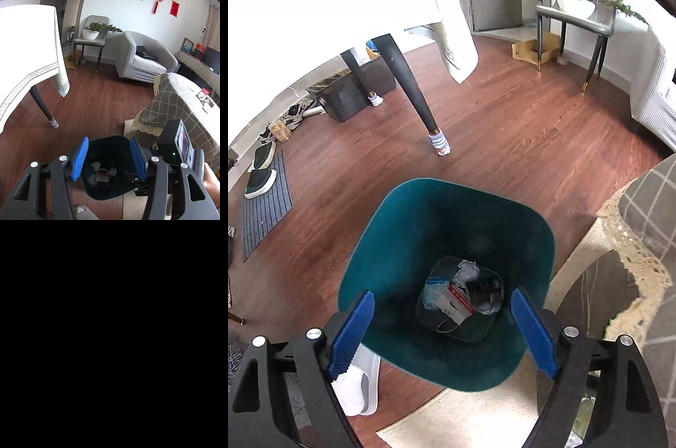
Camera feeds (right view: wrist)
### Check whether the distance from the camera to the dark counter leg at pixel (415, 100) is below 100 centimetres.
yes

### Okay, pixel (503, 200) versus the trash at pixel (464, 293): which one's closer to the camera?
pixel (503, 200)

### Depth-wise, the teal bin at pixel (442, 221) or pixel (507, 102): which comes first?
the teal bin at pixel (442, 221)

